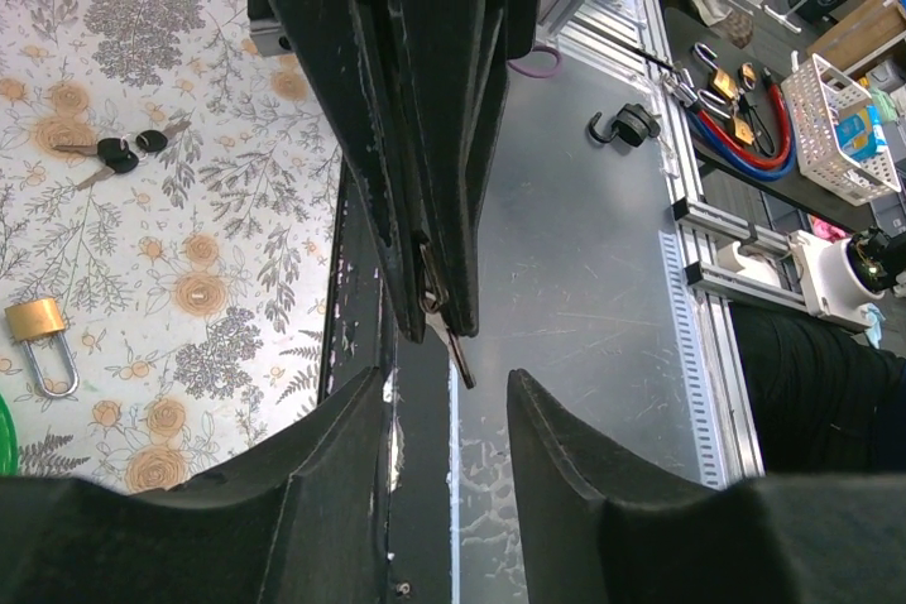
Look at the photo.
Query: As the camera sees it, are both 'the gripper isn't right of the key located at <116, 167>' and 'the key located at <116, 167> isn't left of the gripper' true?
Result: no
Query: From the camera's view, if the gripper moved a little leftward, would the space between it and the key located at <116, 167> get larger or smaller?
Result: smaller
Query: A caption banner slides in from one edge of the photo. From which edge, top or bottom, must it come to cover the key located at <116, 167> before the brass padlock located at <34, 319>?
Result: top
